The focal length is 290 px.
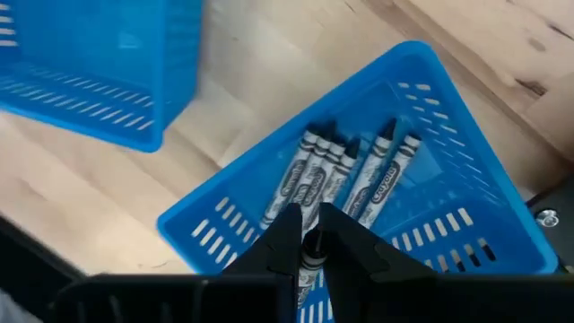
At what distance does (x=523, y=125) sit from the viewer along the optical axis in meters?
0.148

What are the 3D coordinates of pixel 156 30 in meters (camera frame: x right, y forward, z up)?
(-0.051, 0.114, 0.053)

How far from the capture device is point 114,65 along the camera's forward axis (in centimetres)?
18.4

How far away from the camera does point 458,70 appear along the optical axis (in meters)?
0.145

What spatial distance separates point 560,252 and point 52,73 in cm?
30.9

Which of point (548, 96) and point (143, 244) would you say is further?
point (143, 244)

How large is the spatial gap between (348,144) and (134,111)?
0.402ft

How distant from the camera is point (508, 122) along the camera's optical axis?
14.9 cm

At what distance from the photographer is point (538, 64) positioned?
138 millimetres

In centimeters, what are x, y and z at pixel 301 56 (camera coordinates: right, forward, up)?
(0.9, 16.0, 5.9)

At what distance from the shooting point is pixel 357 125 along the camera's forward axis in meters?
0.166

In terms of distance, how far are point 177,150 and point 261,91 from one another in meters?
0.075

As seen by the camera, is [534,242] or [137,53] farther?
[137,53]

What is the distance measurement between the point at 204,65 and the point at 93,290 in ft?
0.523

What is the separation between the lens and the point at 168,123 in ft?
0.452

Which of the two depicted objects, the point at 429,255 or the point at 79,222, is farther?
the point at 79,222

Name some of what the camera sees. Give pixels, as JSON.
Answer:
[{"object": "grey crayon", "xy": [311, 256]}]

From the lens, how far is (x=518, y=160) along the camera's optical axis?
155 mm
